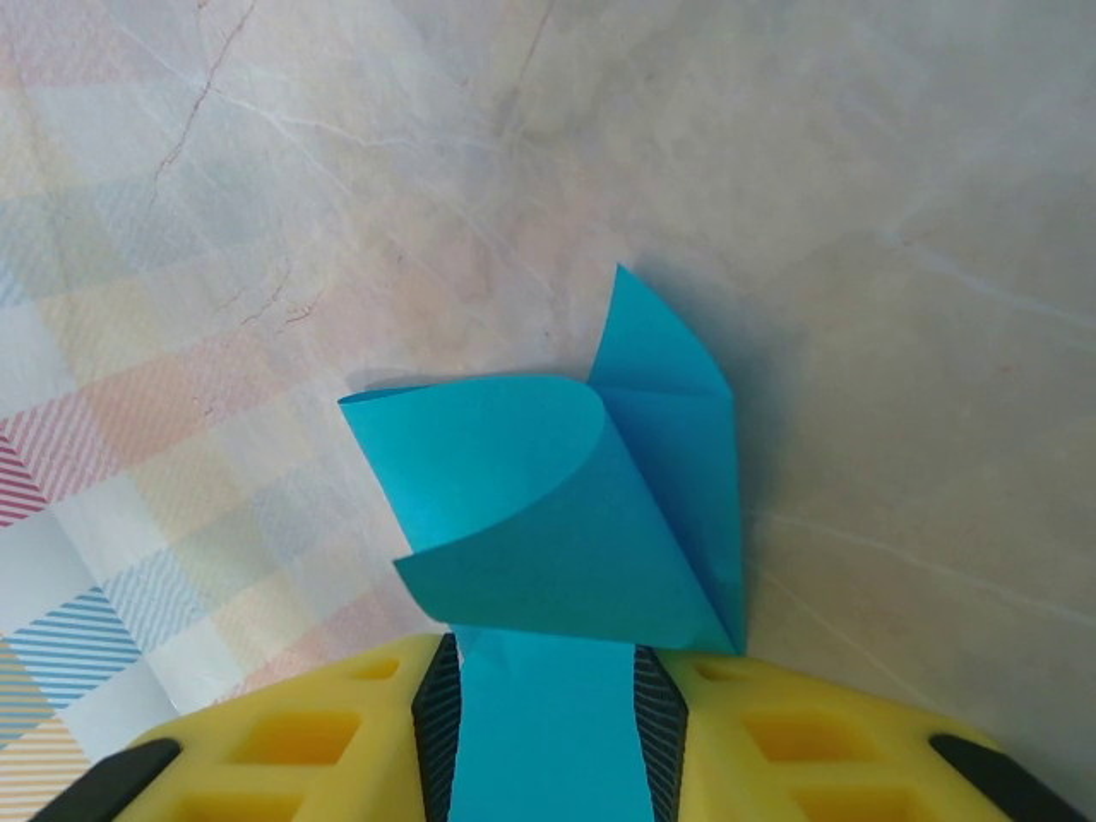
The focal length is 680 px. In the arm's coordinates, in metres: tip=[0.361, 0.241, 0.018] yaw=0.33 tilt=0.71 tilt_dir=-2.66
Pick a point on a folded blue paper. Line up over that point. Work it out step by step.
Folded blue paper: pixel (583, 497)
Where the gripper would land: (583, 633)
Error right in the image ≈ 0.003 m
Error up in the image ≈ 0.031 m
Image right, in the arm's axes = (cos(yaw), sin(yaw)) = (cos(0.33), sin(0.33)) = (0.946, 0.324)
Image up, in the arm's axes = (-sin(yaw), cos(yaw)) = (-0.324, 0.946)
Move = error right * image right + error up * image up = 0.003 * (0.946, 0.324) + 0.031 * (-0.324, 0.946) = (-0.007, 0.030) m
Goal = tip + move = (0.361, 0.241) + (-0.007, 0.030) = (0.354, 0.271) m
Distance to move = sqrt((-0.007)^2 + 0.030^2) = 0.031 m
Lined up already (within 0.02 m)? 0.031 >= 0.02, so no
